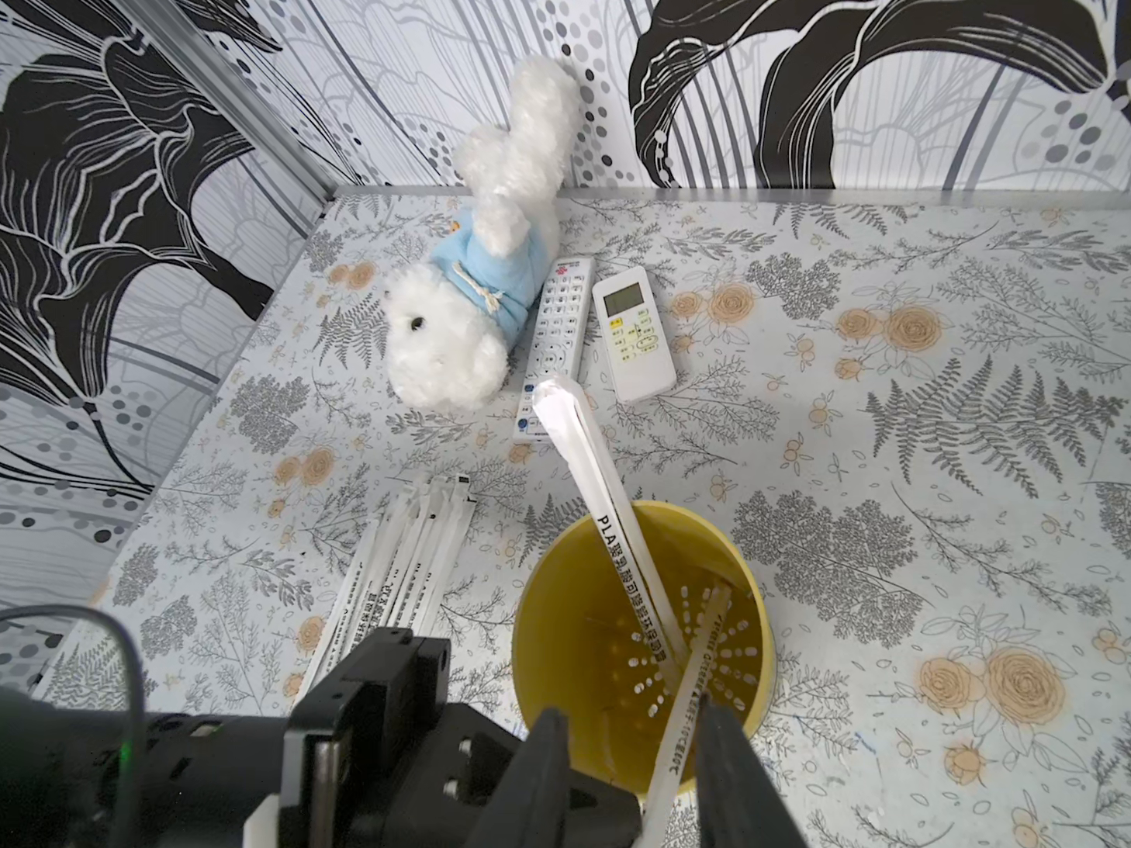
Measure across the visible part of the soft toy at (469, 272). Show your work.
Actual span ≈ 30.4 cm
Endpoints: (413, 405), (558, 64)
Span in pixels = √((558 - 413)² + (405 - 64)²) = 371 px
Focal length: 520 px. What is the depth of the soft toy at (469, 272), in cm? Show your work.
Distance from the camera = focal length · actual span / span in pixels = 520 · 30.4 / 371 = 42.6 cm
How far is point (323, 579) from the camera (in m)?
0.478
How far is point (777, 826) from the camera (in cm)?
6.6
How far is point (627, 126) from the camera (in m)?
0.525
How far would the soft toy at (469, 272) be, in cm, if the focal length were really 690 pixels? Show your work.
Distance from the camera = focal length · actual span / span in pixels = 690 · 30.4 / 371 = 56.5 cm
